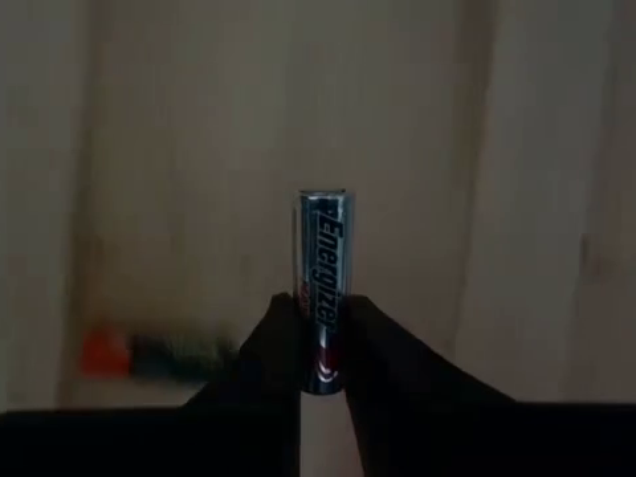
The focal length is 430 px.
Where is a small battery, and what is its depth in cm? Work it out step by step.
Position in the image: (322, 206)
Edge pixels: (323, 191), (323, 394)
Apparent size = 394 − 191 = 203 px
True size ≈ 4.4 cm
Depth = focal length × true size ÷ apparent size = 430 × 4.4 ÷ 203 = 9.3 cm
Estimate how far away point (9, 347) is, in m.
0.134
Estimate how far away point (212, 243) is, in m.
0.140
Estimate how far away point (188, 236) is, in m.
0.139
